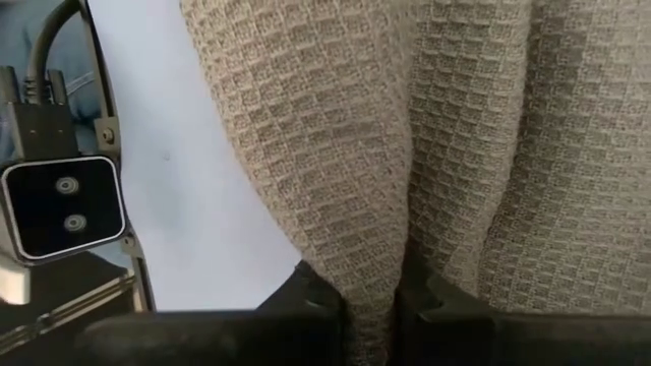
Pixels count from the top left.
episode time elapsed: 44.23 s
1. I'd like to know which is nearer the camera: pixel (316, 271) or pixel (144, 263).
pixel (316, 271)
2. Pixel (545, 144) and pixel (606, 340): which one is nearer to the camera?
pixel (606, 340)
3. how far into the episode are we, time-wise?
44.23 s
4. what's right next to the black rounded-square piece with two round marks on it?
A dark connector with a cable is right above it.
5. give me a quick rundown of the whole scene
A beige waffle-textured cloth fills most of the right side and bunches down between the dark gripper jaws at the bottom edge. To its left is a plain pale surface, and at the far left there's some hardware with a cable, a connector and a black rounded-square piece.
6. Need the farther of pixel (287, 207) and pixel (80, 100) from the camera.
pixel (80, 100)
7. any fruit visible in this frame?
No, none visible.
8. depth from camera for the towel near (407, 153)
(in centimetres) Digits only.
7.2
